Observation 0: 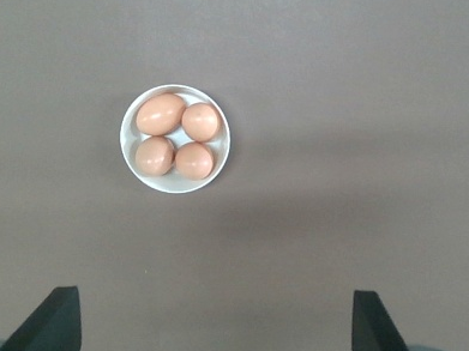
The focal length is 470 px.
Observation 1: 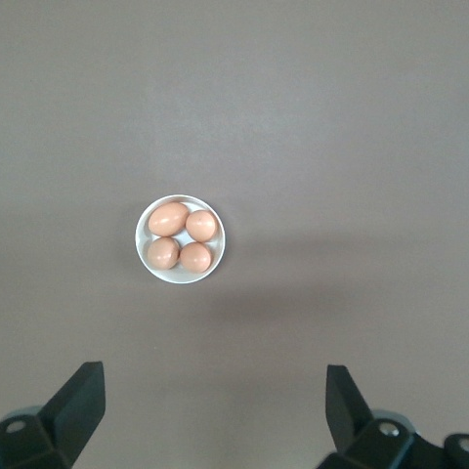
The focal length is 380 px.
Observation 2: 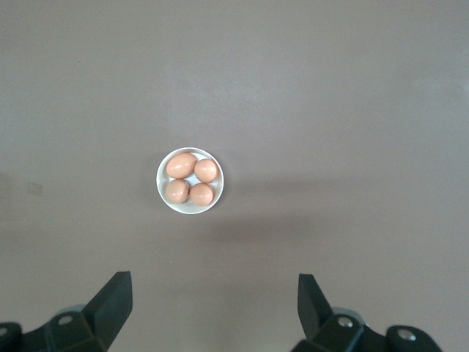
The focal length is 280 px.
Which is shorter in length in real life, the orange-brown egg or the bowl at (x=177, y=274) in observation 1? The orange-brown egg
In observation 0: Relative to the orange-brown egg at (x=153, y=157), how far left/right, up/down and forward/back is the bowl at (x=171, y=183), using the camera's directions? 1.7 cm right / 3.0 cm down / 1.3 cm forward
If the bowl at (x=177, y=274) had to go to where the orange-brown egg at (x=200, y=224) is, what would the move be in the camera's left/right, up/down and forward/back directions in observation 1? 3.4 cm right / 6.7 cm up / 1.8 cm back
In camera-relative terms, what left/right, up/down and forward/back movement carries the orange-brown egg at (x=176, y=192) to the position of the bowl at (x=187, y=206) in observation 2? 1.7 cm right / 2.7 cm down / 1.4 cm forward
